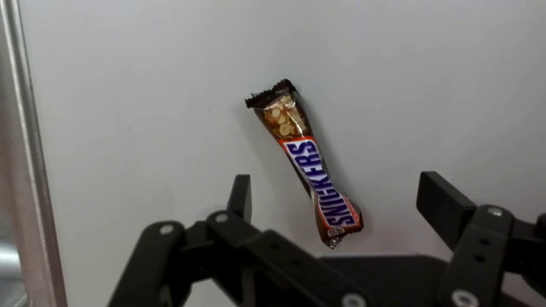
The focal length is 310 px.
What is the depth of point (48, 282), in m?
0.283
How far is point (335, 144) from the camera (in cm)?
23.8
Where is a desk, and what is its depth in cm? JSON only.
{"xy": [144, 128], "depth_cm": 23.7}
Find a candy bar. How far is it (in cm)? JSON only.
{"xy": [309, 166], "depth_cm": 21.0}
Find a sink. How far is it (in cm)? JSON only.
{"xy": [30, 191], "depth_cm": 25.7}
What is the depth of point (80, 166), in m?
0.249
